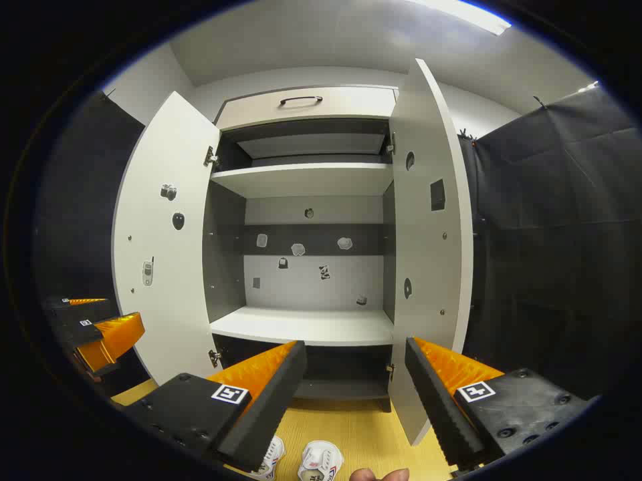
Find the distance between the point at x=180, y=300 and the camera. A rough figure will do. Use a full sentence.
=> The point at x=180, y=300 lies at roughly 0.37m from the camera.
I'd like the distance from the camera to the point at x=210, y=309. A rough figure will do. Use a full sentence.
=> The estimated depth of the point at x=210, y=309 from the camera is 0.50m.
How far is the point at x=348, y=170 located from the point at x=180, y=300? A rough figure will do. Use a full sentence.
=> A string stretched from the point at x=348, y=170 to the point at x=180, y=300 would measure 0.51m.
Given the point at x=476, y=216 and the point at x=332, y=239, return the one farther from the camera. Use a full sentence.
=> Looking at the point at x=476, y=216 and the point at x=332, y=239, the one further back is the point at x=476, y=216.
